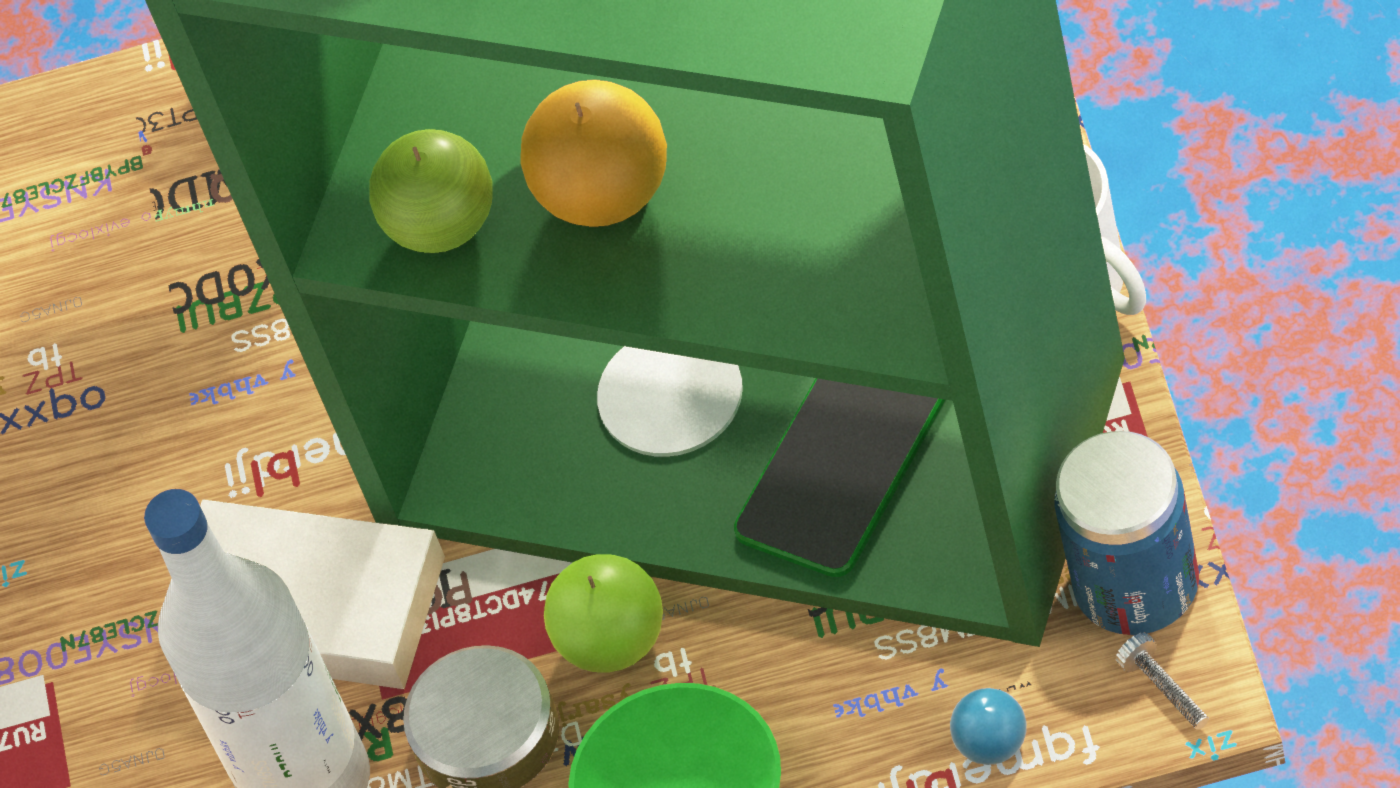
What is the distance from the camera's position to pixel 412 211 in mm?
2785

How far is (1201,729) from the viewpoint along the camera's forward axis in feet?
9.55

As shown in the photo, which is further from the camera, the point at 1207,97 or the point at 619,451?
the point at 1207,97

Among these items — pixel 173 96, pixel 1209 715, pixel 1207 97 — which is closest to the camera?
pixel 1209 715

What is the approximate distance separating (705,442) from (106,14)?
4.999 feet

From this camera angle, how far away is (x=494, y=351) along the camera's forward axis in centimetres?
310.8

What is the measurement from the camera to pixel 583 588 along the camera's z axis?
2.96m

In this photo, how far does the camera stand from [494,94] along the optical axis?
2880 mm

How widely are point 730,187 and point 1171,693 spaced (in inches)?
15.05

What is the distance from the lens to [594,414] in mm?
3072

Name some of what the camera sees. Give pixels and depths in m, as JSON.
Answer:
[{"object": "ball", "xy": [988, 726], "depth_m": 2.890}, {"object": "phone", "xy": [834, 474], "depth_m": 3.012}]

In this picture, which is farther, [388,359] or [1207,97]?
[1207,97]

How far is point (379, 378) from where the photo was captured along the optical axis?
2991 mm

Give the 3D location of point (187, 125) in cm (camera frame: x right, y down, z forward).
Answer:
(-31.9, -16.7, 325.6)

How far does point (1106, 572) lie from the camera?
9.474 feet

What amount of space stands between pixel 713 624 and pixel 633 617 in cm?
6.7

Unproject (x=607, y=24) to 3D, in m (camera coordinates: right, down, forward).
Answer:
(-0.045, -0.181, 2.563)

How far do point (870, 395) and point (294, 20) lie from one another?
0.56 metres
